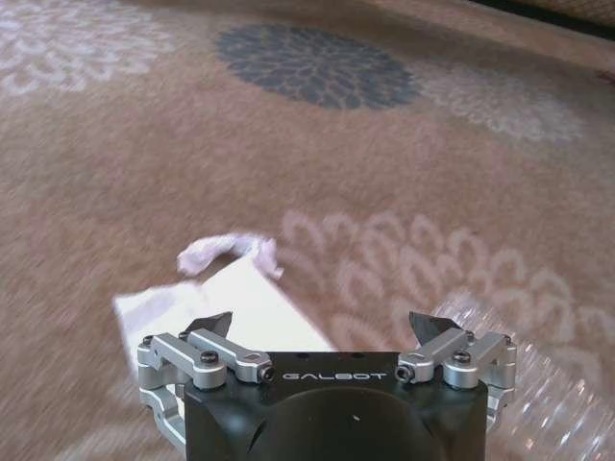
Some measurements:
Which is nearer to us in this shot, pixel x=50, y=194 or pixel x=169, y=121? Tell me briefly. The closer one is pixel x=50, y=194.
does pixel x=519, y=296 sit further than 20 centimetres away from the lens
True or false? true
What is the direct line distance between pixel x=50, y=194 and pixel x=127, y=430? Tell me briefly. approx 22.3 centimetres
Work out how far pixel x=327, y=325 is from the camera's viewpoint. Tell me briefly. The camera is 28.1 centimetres from pixel x=327, y=325.
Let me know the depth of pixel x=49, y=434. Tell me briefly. The camera is 20.1 centimetres from pixel x=49, y=434.
